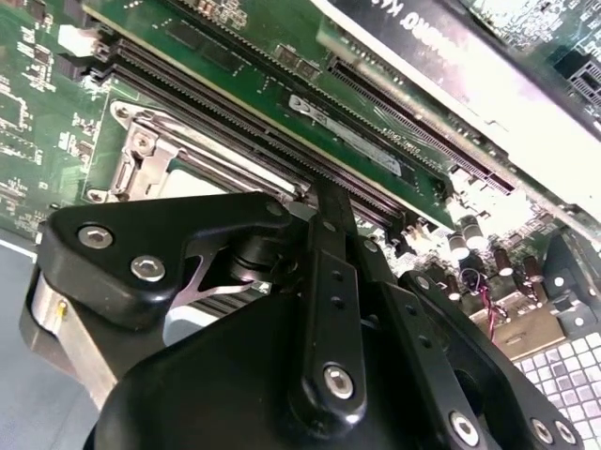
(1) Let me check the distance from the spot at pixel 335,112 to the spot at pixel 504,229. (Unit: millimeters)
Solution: ~100 mm
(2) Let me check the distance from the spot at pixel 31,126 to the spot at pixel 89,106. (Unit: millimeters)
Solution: ~33 mm
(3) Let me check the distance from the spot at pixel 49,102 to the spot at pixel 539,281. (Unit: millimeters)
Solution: ~234 mm
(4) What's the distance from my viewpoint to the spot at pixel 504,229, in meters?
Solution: ~0.172 m
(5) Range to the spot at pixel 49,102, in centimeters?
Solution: ~15.3 cm
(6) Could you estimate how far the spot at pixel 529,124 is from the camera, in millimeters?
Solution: ~65 mm
